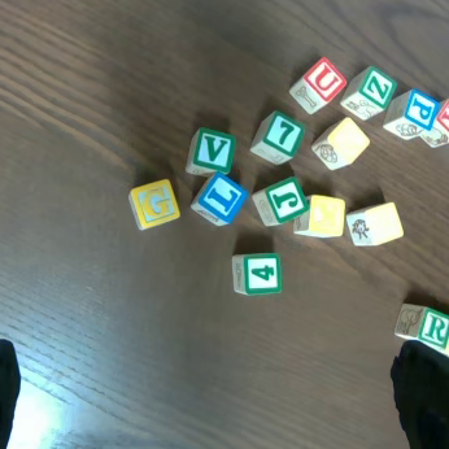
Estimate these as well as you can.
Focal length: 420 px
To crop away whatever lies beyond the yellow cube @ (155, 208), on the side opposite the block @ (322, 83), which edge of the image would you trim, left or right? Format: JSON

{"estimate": "left"}

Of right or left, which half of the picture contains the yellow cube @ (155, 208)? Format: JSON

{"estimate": "left"}

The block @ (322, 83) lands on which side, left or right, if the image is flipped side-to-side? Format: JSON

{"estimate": "left"}

